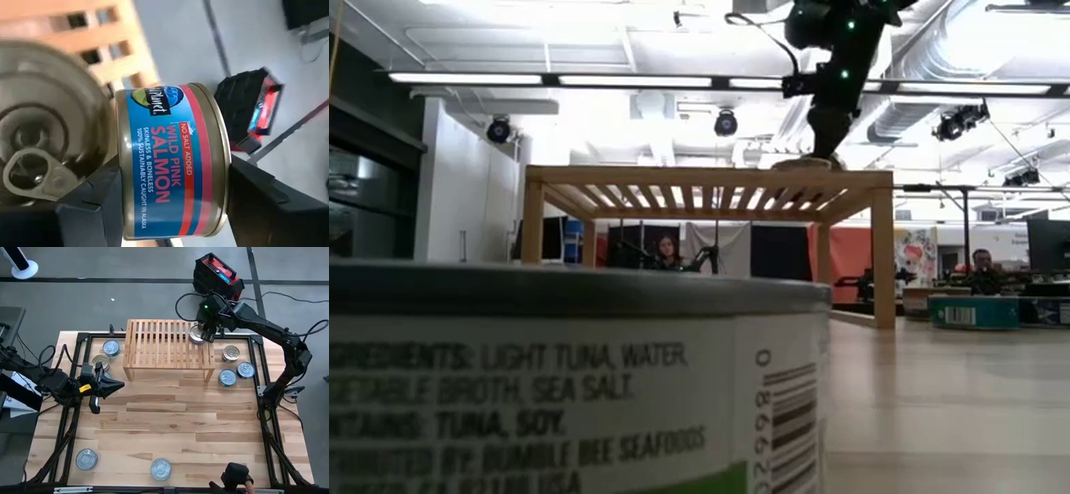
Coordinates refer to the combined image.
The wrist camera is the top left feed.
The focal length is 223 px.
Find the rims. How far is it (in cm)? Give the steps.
Pixel: (124, 206)
Opposite edges: (120, 164), (230, 158)
Apparent size = sqrt((230 - 120)^2 + (164 - 158)^2) = 110 px
Physical size: about 4.3 cm
Depth = focal length * physical size / apparent size = 223 * 4.3 / 110 = 8.7 cm
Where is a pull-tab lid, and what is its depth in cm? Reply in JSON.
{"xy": [14, 149], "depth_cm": 11.2}
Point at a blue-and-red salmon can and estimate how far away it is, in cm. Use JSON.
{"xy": [172, 161], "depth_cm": 8.4}
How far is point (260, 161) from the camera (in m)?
1.877
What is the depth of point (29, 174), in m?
0.111
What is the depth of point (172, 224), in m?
0.090
